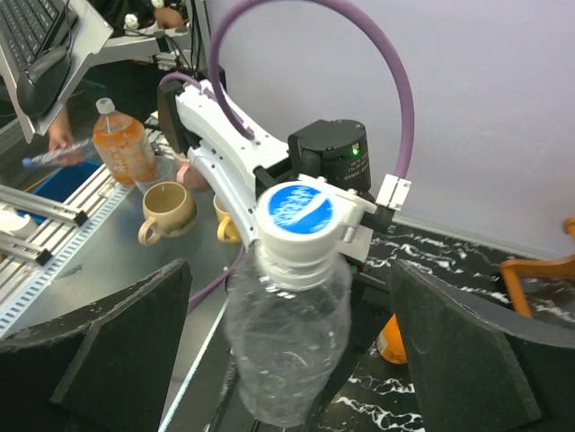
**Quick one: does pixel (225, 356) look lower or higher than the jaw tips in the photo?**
In the photo, pixel (225, 356) appears lower than the jaw tips.

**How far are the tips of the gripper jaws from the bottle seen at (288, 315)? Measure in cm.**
It's 2 cm.

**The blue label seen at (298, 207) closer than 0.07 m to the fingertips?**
yes

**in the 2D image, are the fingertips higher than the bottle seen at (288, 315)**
Yes.

